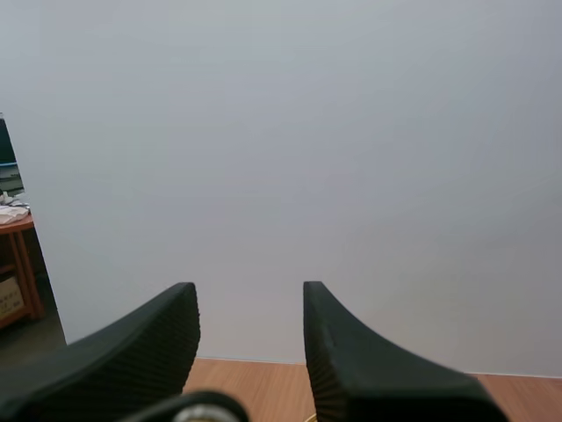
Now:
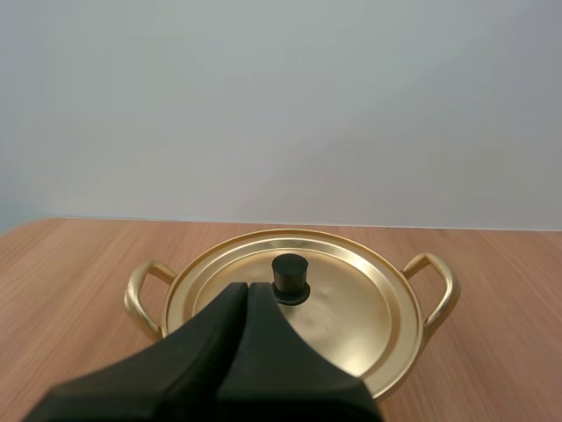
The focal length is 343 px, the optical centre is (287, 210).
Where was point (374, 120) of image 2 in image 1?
[457, 265]
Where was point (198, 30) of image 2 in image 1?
[285, 196]
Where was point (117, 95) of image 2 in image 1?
[214, 250]
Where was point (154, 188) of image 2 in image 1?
[242, 330]
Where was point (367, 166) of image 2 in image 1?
[455, 309]
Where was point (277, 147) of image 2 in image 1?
[359, 292]
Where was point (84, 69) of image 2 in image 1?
[190, 231]
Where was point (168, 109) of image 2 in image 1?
[257, 261]
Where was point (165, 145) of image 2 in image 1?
[254, 291]
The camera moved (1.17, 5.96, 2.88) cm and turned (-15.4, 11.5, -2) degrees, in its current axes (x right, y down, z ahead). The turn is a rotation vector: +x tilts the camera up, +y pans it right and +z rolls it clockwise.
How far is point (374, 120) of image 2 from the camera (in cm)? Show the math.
Same point in image 1: (457, 265)
Lens distortion: small
With the camera's turn undone = (457, 265) rotated by (15.4, -11.5, 2) degrees = (377, 176)
Disparity in y = 176 − 120 = 56 px
Pixels from centre = 176 − 210 = -34 px
Depth = (focal length × move down − pixels from centre × move ahead) ÷ disparity = (343 × 5.96 − (-34) × 2.88) ÷ 56 = (2044.28 − (-97.92)) ÷ 56 = 2142.2 ÷ 56 = 38.3 cm
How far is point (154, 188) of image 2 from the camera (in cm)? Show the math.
Same point in image 1: (242, 330)
Lens distortion: small
With the camera's turn undone = (242, 330) rotated by (15.4, -11.5, 2) degrees = (171, 233)
Disparity in y = 233 − 188 = 45 px
Pixels from centre = 233 − 210 = 23 px
Depth = (focal length × move down − pixels from centre × move ahead) ÷ disparity = (343 × 5.96 − 23 × 2.88) ÷ 45 = (2044.28 − 66.24) ÷ 45 = 1978.04 ÷ 45 = 44.0 cm
